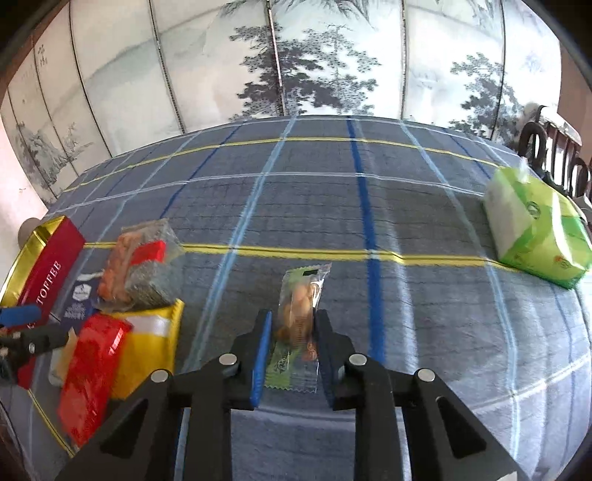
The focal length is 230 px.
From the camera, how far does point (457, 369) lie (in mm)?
93

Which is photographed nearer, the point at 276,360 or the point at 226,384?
the point at 226,384

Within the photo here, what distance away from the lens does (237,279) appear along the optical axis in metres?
0.155

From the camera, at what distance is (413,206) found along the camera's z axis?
7.33 inches

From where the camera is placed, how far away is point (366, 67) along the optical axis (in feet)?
1.964

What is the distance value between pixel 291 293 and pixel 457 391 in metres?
0.115

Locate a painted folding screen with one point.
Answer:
(296, 59)

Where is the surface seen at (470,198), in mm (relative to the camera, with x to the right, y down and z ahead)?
(199, -64, 190)

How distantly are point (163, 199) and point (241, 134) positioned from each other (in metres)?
0.193

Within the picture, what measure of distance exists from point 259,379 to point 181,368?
7.6 centimetres

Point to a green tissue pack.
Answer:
[536, 237]

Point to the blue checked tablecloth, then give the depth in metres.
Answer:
(333, 192), 0.208 metres

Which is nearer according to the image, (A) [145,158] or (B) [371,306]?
(B) [371,306]

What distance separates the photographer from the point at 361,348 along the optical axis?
0.114m

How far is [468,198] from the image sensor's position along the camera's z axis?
19.0cm

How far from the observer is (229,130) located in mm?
382

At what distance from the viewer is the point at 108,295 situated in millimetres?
134

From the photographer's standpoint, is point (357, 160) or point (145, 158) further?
point (145, 158)

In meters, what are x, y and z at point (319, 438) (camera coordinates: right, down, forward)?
(0.014, 0.091, 0.086)

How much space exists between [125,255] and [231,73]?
85.5 centimetres
